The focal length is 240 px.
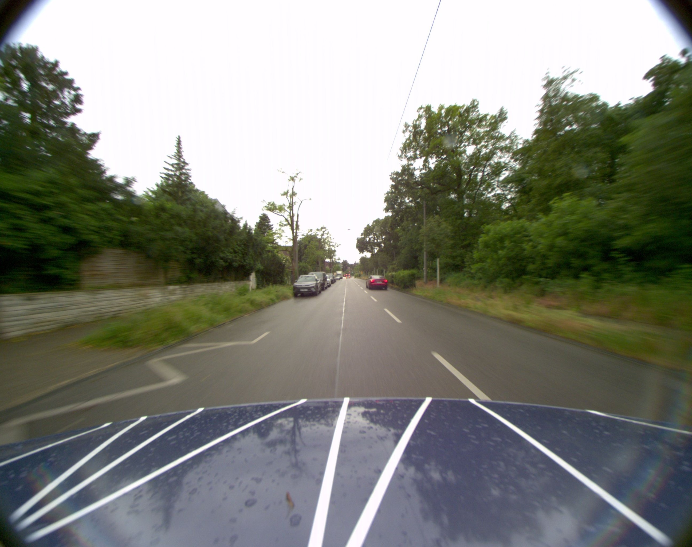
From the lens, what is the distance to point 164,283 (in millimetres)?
11772

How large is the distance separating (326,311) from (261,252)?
13.1m

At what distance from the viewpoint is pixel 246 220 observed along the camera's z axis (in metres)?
19.4

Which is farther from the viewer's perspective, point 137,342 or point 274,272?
point 274,272

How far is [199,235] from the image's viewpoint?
12.4 meters

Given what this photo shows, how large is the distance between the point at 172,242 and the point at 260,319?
17.4ft

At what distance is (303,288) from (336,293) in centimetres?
378

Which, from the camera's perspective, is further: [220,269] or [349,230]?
[349,230]

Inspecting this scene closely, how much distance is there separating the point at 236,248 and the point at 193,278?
156 inches

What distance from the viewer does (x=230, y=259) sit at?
1611 centimetres

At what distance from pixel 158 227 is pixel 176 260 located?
6.89 ft

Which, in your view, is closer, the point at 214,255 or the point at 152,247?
the point at 152,247

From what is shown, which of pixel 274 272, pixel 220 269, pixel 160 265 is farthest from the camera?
pixel 274 272

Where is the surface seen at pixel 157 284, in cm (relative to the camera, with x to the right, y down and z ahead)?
(-886, 37, 1132)

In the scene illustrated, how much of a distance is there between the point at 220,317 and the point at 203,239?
5.82m

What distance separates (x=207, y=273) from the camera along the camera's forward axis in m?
15.3

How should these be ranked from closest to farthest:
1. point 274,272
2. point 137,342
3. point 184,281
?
point 137,342, point 184,281, point 274,272

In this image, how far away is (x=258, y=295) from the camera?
14157 mm

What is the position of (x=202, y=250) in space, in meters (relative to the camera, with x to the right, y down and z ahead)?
(-8.02, -1.41, 13.45)

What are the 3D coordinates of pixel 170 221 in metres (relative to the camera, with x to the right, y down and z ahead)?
(-8.80, -2.71, 12.08)

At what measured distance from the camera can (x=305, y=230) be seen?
2791 centimetres

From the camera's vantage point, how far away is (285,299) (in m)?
16.4

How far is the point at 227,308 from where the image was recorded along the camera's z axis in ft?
30.8
